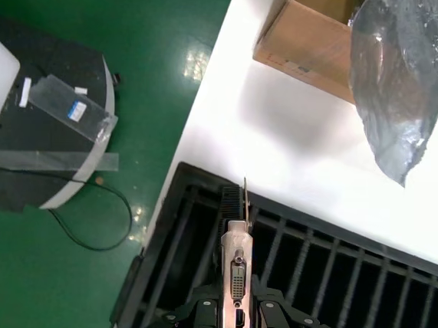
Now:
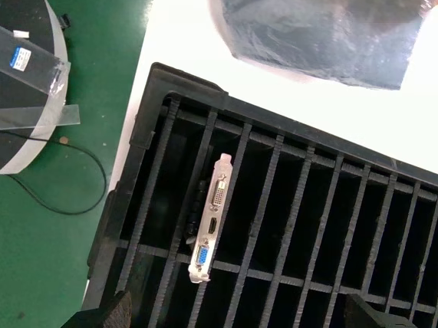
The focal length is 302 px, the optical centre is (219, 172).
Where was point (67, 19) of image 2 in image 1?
[118, 77]
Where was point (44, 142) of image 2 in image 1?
[83, 183]
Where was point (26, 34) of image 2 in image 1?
[85, 91]
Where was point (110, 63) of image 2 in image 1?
[149, 116]
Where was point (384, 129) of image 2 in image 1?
[389, 209]
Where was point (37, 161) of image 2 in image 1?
[73, 197]
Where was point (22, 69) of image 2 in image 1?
[77, 119]
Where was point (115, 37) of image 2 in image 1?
[156, 94]
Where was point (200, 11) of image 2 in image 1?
[230, 99]
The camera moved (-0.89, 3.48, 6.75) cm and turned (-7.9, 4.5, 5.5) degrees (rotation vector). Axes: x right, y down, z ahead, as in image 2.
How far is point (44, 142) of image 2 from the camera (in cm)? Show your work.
In image 1: (83, 183)
Lens distortion: small
Corrected for the turn = (83, 183) rotated by (7.9, -4.5, -5.5) degrees = (53, 156)
Parallax in y = 156 - 142 = 14 px
Pixels from centre = 156 - 172 = -16 px
Depth = (focal length * move down - pixels from centre * move ahead) / parallax = (302 * 3.48 - (-16) * 6.75) / 14 = (1050.96 - (-108)) / 14 = 1158.96 / 14 = 82.8 cm
